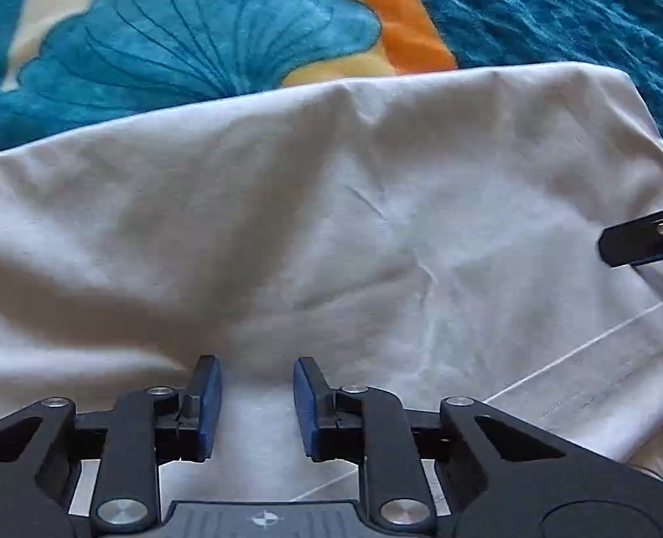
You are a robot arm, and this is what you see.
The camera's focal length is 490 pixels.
### From this vantage point, how far off is the blanket at pixel [196, 13]? Reply in plain English.
21.7 centimetres.

### Camera-to-white garment at pixel [262, 226] range? Reply in plain English.
Depth: 17.6 centimetres.

### Pick the farther one: the spot at pixel [105, 379] or the spot at pixel [656, 359]. Reply in plain English.
Farther: the spot at pixel [656, 359]

### What's the camera depth reading for the spot at pixel [647, 396]? Reply in plain English.
About 18.8 centimetres.

